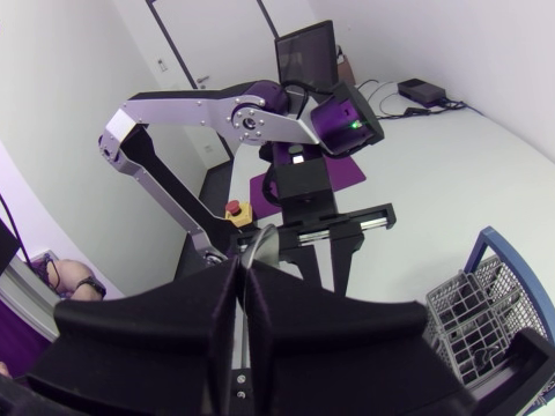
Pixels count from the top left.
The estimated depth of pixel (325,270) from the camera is 21 inches.
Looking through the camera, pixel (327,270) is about 21 inches away.
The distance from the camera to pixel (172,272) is 69 inches.
